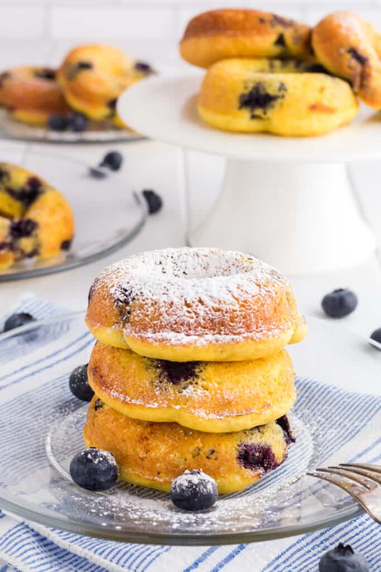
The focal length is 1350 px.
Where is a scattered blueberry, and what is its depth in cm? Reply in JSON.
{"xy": [94, 470], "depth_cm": 45.9}
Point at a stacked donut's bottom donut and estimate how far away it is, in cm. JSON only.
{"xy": [189, 415], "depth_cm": 46.4}
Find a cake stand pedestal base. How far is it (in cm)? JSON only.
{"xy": [287, 217], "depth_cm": 69.2}
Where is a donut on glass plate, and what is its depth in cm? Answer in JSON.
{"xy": [194, 306], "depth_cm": 46.5}
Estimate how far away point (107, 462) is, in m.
0.465
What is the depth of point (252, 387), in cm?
47.4
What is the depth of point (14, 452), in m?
0.479
